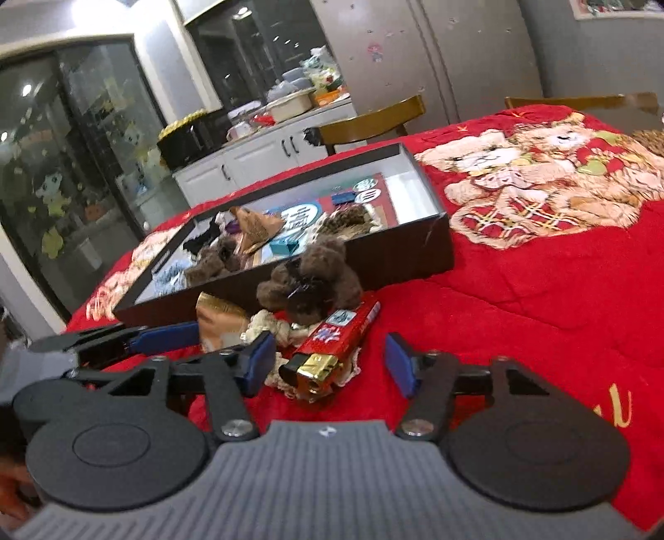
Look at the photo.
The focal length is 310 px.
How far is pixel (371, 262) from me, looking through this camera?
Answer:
19.5 cm
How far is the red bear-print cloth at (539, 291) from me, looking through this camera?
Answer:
14.8 cm
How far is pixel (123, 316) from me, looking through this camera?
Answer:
25.7 cm
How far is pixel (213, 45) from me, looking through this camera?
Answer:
179.6 cm
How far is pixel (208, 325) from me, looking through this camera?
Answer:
18.5 cm
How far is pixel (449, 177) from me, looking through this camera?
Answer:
30.8 cm
